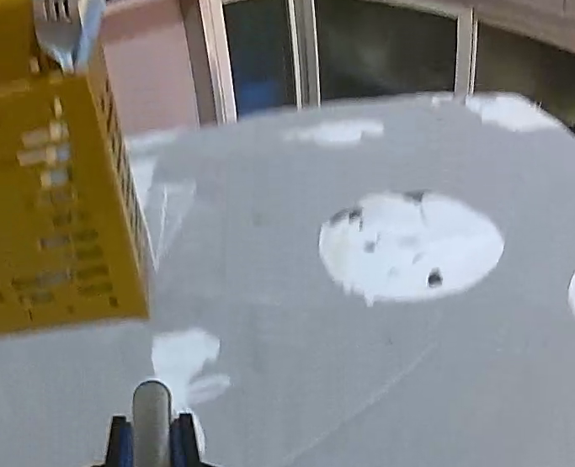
Does the spot at pixel (x=72, y=394) fall at a range of less than 30cm from the camera?
A: No
B: Yes
B: Yes
how far the spot at pixel (x=72, y=394) from the spot at pixel (x=300, y=70)
A: 253cm
B: 143cm
B: 143cm
At what distance from the camera does the spot at pixel (x=300, y=70) appear?
A: 75cm
B: 37cm
C: 305cm
D: 151cm
D: 151cm
How far does the camera sit from the spot at pixel (x=72, y=82)?
A: 18cm
B: 31cm
C: 11cm
D: 53cm
A: 18cm
Along the viewing direction, how far away is the spot at pixel (x=405, y=215)?
A: 32cm
B: 16cm
C: 4cm
D: 8cm
A: 32cm
The spot at pixel (x=83, y=298) from the spot at pixel (x=405, y=215), distance?
A: 13cm
B: 19cm
B: 19cm
